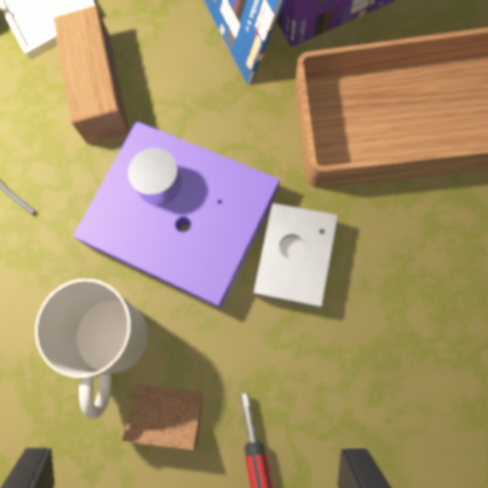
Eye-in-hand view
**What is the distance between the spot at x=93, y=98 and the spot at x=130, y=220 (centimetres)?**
11.6 centimeters

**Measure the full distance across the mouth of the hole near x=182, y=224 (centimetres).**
1.5 centimeters

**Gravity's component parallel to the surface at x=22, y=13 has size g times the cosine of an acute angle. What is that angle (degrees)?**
90°

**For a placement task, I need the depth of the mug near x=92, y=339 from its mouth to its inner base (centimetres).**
7.4 centimeters

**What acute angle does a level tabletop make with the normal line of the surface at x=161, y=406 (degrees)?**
56°

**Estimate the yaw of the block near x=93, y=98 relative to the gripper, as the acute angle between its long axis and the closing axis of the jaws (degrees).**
77°

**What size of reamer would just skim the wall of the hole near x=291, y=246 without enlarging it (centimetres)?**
2.2 centimeters

